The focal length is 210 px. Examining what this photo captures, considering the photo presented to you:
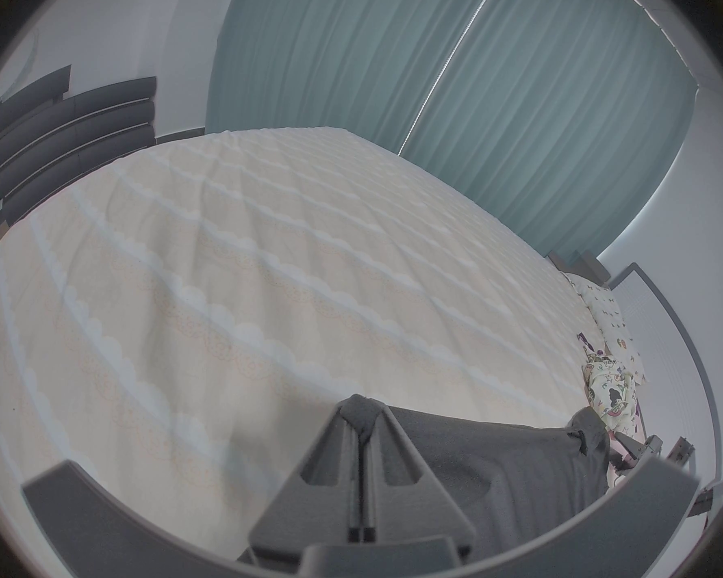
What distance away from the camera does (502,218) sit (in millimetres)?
1261

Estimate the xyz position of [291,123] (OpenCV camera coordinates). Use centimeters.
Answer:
(-50.2, -119.9, 124.6)

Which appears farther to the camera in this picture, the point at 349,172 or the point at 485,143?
the point at 485,143

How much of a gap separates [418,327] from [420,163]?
1.33 m

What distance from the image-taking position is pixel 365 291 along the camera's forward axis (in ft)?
0.74

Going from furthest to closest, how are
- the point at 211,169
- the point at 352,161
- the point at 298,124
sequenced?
1. the point at 298,124
2. the point at 352,161
3. the point at 211,169

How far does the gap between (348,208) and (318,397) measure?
11.22 inches

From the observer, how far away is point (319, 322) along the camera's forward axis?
0.18m

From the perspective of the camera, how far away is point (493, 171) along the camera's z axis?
3.588 ft

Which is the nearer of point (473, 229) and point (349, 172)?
point (349, 172)

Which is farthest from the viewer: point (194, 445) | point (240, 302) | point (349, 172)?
point (349, 172)

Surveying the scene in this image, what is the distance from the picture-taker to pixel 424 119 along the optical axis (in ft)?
3.38

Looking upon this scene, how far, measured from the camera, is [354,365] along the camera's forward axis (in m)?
0.17

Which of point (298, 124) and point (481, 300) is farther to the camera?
point (298, 124)

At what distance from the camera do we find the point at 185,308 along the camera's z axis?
135 mm

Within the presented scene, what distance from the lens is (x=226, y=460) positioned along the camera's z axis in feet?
0.30

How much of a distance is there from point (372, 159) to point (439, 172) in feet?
2.55

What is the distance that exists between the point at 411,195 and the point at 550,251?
5.040ft

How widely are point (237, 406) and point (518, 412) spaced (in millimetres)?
300

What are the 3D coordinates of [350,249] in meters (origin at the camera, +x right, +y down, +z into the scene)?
(-0.014, -0.050, 0.264)

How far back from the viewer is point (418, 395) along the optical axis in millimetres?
171

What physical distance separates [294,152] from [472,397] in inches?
22.58

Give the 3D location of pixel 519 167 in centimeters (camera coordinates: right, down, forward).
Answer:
(98.9, -76.3, 102.1)
